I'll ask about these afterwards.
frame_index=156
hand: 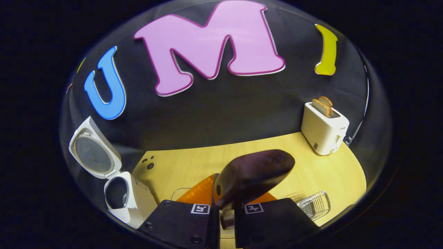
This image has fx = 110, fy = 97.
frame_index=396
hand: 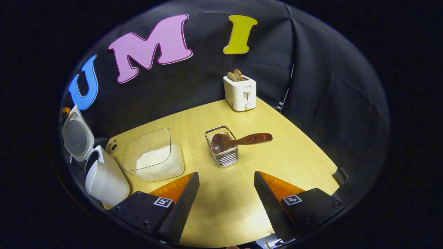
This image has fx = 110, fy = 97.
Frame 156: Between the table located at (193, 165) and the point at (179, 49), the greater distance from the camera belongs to the table located at (193, 165).
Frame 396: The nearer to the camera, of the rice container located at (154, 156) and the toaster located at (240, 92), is the rice container.
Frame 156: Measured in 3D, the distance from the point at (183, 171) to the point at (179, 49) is 50 centimeters.
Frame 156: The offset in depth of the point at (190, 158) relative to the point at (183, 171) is 7 centimeters.
